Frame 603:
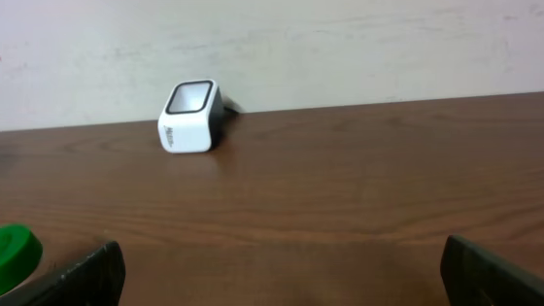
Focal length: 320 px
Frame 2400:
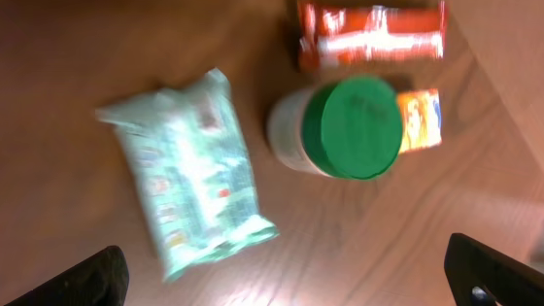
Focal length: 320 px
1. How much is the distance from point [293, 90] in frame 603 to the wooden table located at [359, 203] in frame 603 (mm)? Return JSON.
{"estimate_mm": 307}
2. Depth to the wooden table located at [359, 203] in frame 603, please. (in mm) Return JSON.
{"estimate_mm": 362}
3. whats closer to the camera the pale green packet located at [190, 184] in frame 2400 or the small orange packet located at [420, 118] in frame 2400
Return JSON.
{"estimate": "pale green packet"}
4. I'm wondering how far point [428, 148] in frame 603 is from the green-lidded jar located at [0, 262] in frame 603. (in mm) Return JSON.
{"estimate_mm": 480}
